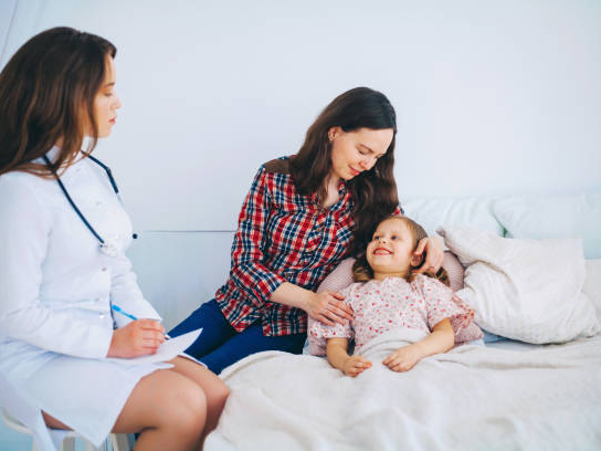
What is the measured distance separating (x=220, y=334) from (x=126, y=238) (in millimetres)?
584

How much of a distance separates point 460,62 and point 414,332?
4.31 feet

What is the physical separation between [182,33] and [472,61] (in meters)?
1.30

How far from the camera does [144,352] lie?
98 centimetres

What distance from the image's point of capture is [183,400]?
0.96 meters

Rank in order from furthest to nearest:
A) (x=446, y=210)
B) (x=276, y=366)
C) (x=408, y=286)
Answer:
(x=446, y=210)
(x=408, y=286)
(x=276, y=366)

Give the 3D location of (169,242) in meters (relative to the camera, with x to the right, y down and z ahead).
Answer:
(-0.61, 0.08, 2.02)

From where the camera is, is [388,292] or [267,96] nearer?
[388,292]

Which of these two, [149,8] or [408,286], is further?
[149,8]

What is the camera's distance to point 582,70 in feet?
6.41

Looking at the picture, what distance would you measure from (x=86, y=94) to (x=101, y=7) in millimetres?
1200

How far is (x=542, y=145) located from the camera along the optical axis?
201 centimetres

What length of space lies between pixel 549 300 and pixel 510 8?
4.28 feet

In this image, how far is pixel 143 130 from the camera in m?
1.97

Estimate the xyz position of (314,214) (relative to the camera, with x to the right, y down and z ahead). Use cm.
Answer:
(5, -4, 156)

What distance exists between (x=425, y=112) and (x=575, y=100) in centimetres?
67

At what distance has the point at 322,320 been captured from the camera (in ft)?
4.49

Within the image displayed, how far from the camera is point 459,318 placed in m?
1.39

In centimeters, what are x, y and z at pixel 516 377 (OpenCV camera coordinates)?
(53, 38, 107)

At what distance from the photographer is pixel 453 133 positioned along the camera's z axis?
79.3 inches

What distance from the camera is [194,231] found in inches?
80.8

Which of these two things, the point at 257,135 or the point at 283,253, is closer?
the point at 283,253

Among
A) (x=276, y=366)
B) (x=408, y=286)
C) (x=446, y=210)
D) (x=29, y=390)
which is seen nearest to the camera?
(x=29, y=390)
